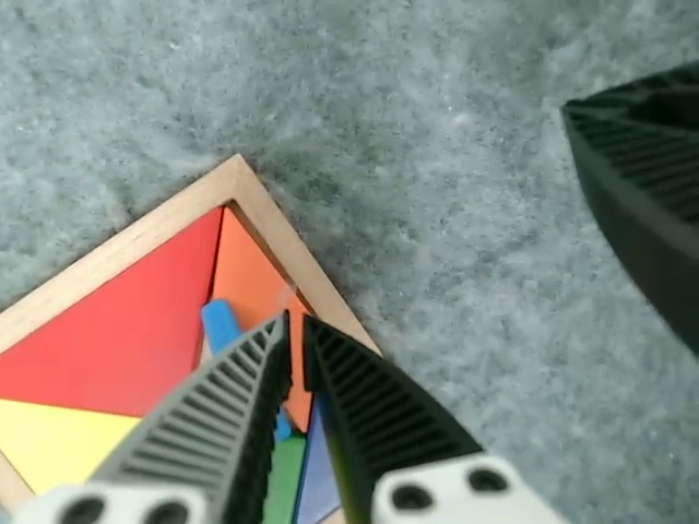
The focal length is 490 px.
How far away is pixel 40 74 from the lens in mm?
160

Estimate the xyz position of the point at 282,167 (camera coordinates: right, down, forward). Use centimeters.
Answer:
(-2.2, -3.3, 16.7)

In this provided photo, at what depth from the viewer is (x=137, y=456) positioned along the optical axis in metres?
0.079

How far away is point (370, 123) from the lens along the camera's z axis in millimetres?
170

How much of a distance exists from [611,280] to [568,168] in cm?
4.3

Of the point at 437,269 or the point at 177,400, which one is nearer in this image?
the point at 177,400

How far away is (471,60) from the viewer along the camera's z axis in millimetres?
173

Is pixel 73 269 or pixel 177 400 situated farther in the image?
pixel 73 269

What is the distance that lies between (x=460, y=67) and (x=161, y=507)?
16.0cm

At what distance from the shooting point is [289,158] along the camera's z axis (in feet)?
0.549

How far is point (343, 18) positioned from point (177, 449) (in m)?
0.145

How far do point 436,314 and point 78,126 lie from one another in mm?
135

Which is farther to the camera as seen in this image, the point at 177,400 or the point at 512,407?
the point at 512,407

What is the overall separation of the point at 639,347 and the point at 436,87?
0.120 metres

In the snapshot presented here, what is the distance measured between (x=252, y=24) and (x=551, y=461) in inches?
7.29

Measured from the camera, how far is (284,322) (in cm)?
11.7

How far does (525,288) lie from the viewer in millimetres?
177

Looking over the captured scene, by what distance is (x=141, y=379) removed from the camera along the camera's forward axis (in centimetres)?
15.5

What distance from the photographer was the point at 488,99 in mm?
174

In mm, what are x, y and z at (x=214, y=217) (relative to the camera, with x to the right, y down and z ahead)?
(-42, -15, 156)

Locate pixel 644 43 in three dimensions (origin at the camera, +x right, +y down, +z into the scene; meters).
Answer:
(0.107, -0.080, 0.178)
